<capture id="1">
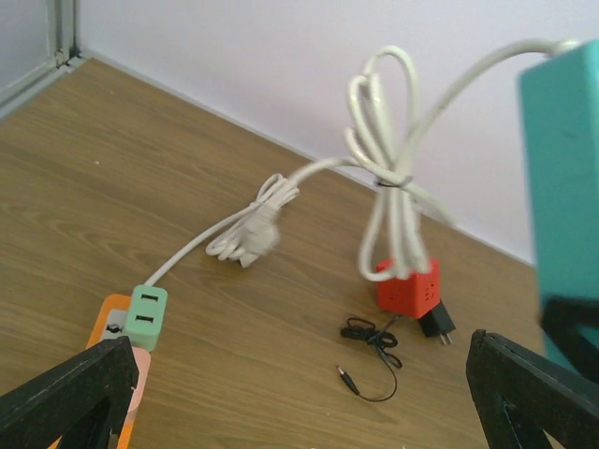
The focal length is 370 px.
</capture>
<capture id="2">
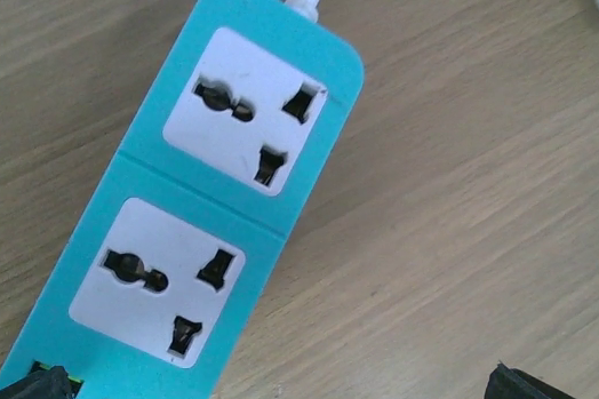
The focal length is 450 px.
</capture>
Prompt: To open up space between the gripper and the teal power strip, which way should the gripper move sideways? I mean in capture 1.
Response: left

